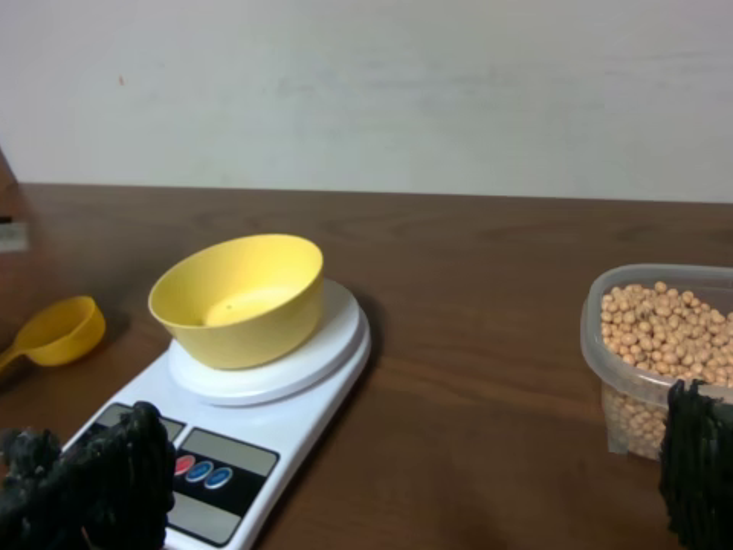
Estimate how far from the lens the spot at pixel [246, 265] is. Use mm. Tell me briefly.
The spot at pixel [246, 265] is at a depth of 390 millimetres.
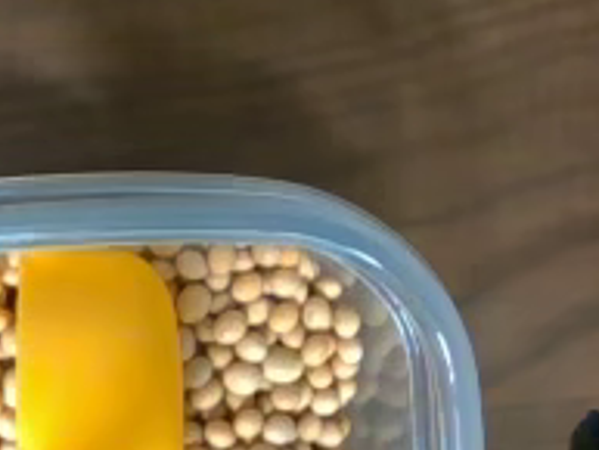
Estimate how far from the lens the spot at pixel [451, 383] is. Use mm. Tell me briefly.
The spot at pixel [451, 383] is at a depth of 198 millimetres.
